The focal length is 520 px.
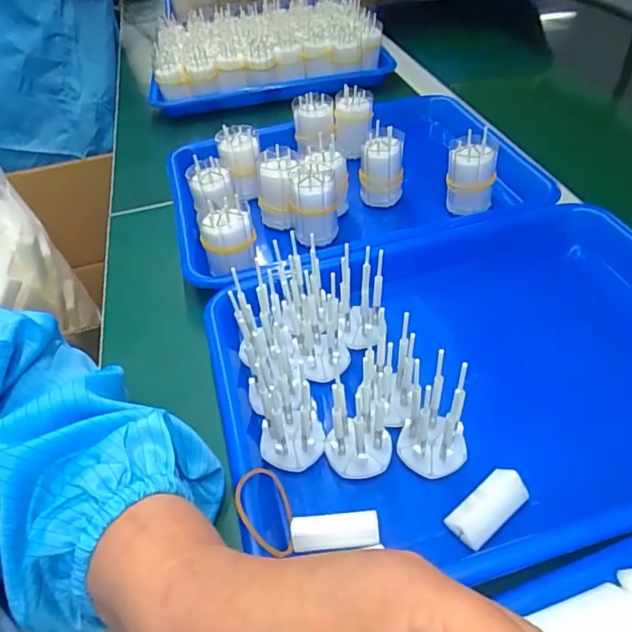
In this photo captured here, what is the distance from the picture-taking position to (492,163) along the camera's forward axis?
44.8cm

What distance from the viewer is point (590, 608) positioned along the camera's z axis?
221mm

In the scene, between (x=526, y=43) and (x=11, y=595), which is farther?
(x=526, y=43)

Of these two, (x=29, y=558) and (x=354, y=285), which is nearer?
(x=29, y=558)

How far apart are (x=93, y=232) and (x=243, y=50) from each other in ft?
1.109

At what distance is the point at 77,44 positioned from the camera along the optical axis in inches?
38.87

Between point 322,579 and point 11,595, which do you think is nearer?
point 322,579

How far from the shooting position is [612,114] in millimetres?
1699

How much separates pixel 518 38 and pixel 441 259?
2.838 feet

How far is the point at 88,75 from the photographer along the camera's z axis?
3.316 feet

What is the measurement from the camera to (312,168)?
1.455ft

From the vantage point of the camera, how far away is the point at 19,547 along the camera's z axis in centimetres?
23.2

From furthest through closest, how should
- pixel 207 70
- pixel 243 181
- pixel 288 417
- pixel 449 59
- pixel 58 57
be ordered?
pixel 449 59
pixel 58 57
pixel 207 70
pixel 243 181
pixel 288 417

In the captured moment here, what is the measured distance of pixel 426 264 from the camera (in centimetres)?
42.4

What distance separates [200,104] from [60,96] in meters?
0.492

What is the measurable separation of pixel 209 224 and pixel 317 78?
383 millimetres

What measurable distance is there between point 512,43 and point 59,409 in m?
1.141

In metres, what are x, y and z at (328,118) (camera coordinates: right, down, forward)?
(0.013, -0.207, 0.547)

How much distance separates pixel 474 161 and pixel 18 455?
15.22 inches

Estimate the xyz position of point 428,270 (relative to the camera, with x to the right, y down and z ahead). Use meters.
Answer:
(0.092, -0.037, 0.426)

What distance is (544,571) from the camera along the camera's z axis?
23.6cm

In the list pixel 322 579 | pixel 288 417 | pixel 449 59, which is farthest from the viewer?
pixel 449 59

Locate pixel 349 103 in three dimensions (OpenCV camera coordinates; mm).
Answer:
(35, -222, 546)
